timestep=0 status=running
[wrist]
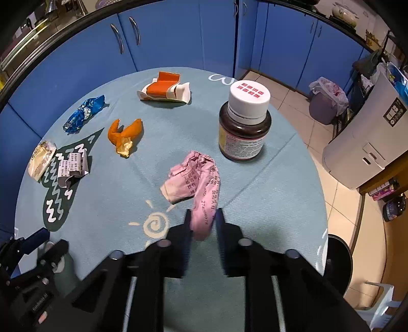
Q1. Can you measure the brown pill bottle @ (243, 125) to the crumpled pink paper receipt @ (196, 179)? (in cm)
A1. 5.6 centimetres

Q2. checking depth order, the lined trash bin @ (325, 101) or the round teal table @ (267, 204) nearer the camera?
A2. the round teal table

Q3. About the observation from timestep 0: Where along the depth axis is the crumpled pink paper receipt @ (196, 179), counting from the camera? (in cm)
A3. 12.7 centimetres

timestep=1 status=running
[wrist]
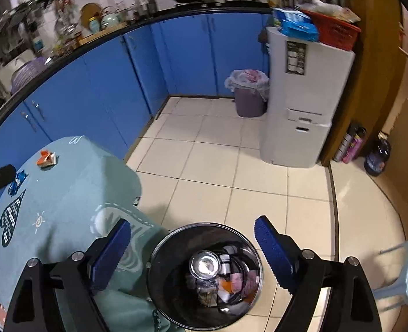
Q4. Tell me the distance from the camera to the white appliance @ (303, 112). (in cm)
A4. 68.3 centimetres

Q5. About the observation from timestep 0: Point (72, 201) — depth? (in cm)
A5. 14.2 centimetres

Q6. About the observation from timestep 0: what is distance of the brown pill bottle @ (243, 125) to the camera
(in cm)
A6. 10.9 centimetres

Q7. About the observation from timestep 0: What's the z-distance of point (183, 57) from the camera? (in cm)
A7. 54.0 centimetres

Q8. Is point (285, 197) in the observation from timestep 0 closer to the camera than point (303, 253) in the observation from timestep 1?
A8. no

